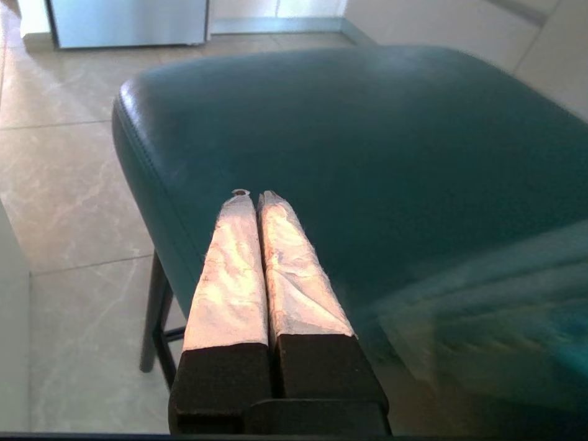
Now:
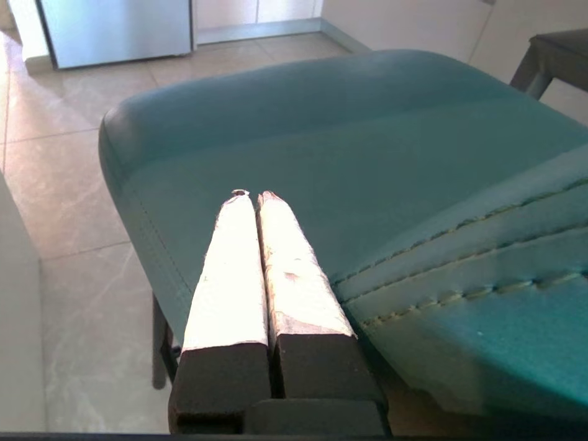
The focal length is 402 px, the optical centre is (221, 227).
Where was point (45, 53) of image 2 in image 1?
[46, 29]
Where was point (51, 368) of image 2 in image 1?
[39, 408]
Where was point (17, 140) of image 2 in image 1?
[9, 127]
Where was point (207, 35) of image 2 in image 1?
[223, 24]
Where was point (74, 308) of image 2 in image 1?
[67, 335]
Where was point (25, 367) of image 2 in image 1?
[10, 418]
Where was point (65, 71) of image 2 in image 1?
[67, 51]
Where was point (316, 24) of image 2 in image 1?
[337, 23]
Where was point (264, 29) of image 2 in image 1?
[283, 23]
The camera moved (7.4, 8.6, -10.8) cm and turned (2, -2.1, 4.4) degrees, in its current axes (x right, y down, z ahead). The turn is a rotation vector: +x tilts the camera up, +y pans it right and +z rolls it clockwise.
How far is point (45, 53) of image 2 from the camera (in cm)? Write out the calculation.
Match in image 1: (46, 29)
Lens distortion: small
Without the rotation = (46, 29) rotated by (-2, 2.1, -4.4) degrees = (52, 62)
Shift in y = 62 - 53 = 9 px, too small to triangulate
Estimated depth ~ 177.1 cm
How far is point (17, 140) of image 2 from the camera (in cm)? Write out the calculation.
Match in image 1: (9, 127)
Lens distortion: small
Without the rotation = (9, 127) rotated by (-2, 2.1, -4.4) degrees = (23, 159)
Shift in y = 159 - 140 = 19 px
Pixels from centre = 159 - 227 = -68 px
Depth = (focal length * move down - pixels from centre * move ahead) / shift = (402 * 8.6 - (-68) * (-10.8)) / 19 = (3457.2 - 734.4) / 19 = 2722.8 / 19 = 143.3 cm
